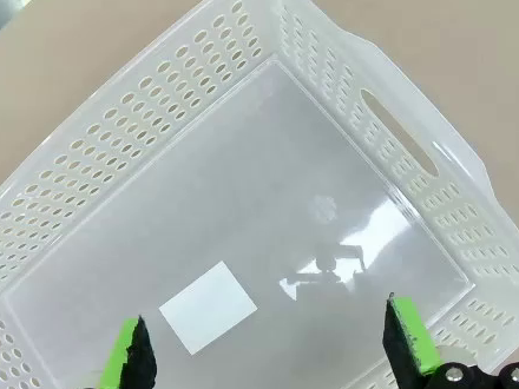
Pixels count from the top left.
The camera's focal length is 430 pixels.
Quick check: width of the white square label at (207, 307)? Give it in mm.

35 millimetres

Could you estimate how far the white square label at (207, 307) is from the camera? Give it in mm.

245 millimetres

